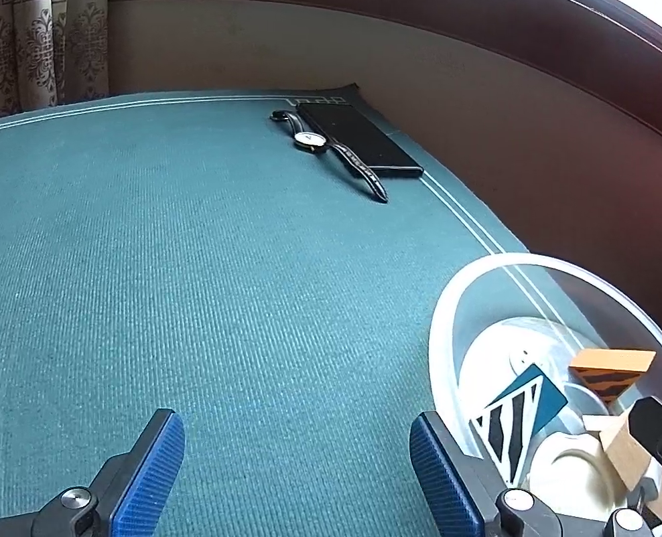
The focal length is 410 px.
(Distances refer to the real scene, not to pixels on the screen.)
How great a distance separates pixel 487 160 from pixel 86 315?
522mm

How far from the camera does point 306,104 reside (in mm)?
451

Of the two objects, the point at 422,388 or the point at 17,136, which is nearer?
the point at 422,388

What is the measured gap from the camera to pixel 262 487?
0.483ft

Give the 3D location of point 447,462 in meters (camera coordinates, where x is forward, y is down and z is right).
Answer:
(0.087, 0.045, 0.028)

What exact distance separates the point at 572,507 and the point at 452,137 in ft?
1.617

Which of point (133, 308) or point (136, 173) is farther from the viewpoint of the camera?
point (136, 173)

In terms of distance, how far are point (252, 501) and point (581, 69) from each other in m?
0.577

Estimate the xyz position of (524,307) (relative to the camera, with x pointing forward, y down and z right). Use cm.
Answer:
(26.9, 2.5, 13.8)

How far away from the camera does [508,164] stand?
1.733 feet

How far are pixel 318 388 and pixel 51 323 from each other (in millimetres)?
146

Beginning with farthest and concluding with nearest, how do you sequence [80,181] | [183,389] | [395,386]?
1. [80,181]
2. [395,386]
3. [183,389]

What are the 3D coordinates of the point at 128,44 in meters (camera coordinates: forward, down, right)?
(0.574, -0.399, -0.335)

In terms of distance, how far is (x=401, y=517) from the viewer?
0.484ft

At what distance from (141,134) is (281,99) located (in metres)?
0.193

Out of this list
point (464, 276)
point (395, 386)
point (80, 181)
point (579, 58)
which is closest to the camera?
point (395, 386)

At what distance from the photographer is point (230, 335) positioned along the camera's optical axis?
0.202 m

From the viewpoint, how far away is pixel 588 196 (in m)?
0.504

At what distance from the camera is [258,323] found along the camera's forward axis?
0.212 metres

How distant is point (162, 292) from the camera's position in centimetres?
21.4

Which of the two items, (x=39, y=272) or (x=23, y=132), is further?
(x=23, y=132)

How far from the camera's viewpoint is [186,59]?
57.2cm

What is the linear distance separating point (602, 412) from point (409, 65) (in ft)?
1.539
